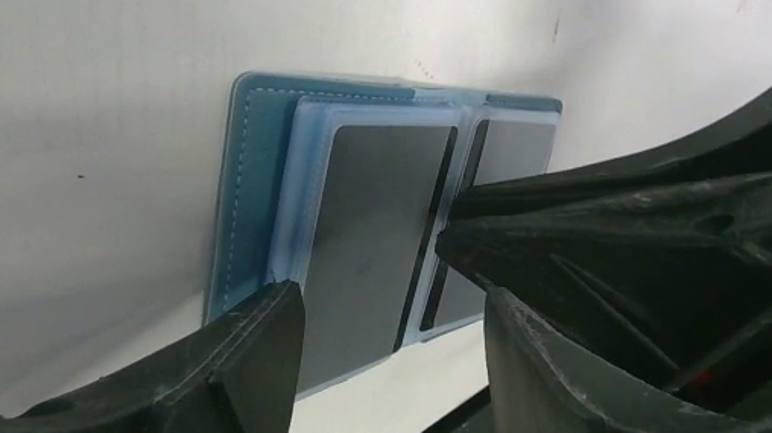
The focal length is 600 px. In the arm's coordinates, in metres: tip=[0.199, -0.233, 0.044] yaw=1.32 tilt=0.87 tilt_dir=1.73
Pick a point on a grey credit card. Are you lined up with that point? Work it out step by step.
Grey credit card: at (388, 169)
Going straight down, the gripper lands at: (317, 246)
Error right in the picture ≈ 0.029 m
Error up in the picture ≈ 0.013 m
Picture right, in the arm's axes = (cos(yaw), sin(yaw)) = (cos(1.32), sin(1.32)) = (0.248, 0.969)
Picture up, in the arm's axes = (-sin(yaw), cos(yaw)) = (-0.969, 0.248)
Move = error right * picture right + error up * picture up = 0.029 * (0.248, 0.969) + 0.013 * (-0.969, 0.248) = (-0.005, 0.031) m
Goal = tip + move = (0.199, -0.233) + (-0.005, 0.031) = (0.194, -0.202) m
Distance to move = sqrt((-0.005)^2 + 0.031^2) = 0.031 m
Lined up (within 0.02 m)? 0.031 >= 0.02, so no
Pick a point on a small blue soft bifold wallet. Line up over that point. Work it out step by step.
Small blue soft bifold wallet: at (344, 175)
Going straight down, the gripper lands at: (317, 246)
Error right in the picture ≈ 0.011 m
Error up in the picture ≈ 0.017 m
Picture right, in the arm's axes = (cos(yaw), sin(yaw)) = (cos(1.32), sin(1.32)) = (0.248, 0.969)
Picture up, in the arm's axes = (-sin(yaw), cos(yaw)) = (-0.969, 0.248)
Move = error right * picture right + error up * picture up = 0.011 * (0.248, 0.969) + 0.017 * (-0.969, 0.248) = (-0.014, 0.015) m
Goal = tip + move = (0.199, -0.233) + (-0.014, 0.015) = (0.185, -0.218) m
Distance to move = sqrt((-0.014)^2 + 0.015^2) = 0.021 m
Lined up before moving (within 0.02 m)? 0.021 >= 0.02, so no
